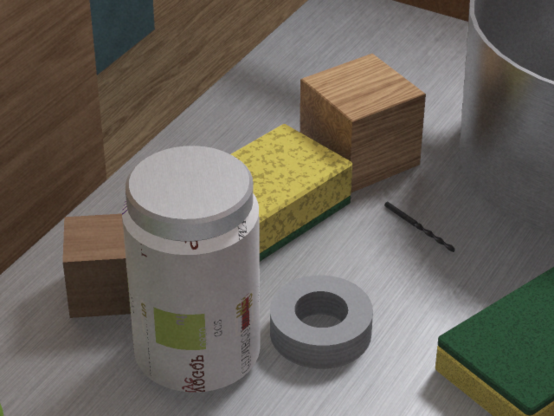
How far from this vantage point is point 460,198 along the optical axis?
919 millimetres

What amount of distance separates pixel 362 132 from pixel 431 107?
126 mm

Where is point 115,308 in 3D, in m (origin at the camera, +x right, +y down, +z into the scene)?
(-0.098, 0.062, 0.825)

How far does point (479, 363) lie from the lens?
0.759m

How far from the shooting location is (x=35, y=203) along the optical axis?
1.361 metres

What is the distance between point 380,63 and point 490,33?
8.6cm

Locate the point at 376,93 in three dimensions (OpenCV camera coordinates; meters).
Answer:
(0.067, -0.077, 0.910)

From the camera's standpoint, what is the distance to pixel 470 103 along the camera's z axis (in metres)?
0.905

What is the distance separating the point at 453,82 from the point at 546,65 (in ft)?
0.232

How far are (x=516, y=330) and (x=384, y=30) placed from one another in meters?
0.380

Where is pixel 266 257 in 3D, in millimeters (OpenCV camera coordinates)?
(-7, 32, 870)

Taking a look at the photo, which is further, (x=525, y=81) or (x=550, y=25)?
(x=550, y=25)

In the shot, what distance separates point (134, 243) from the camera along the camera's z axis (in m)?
0.719

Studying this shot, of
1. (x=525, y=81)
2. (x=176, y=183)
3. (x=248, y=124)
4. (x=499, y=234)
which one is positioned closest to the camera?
(x=176, y=183)

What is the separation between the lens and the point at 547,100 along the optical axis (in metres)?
0.830

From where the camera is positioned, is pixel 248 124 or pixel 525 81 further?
pixel 248 124

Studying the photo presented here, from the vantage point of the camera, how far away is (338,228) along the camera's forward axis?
2.933 ft

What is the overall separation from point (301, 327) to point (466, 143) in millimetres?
212

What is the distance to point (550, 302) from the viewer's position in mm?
799

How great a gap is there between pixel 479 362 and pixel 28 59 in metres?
0.659

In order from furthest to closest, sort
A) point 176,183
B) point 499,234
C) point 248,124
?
point 248,124 > point 499,234 > point 176,183

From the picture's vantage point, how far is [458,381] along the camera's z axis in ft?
2.542
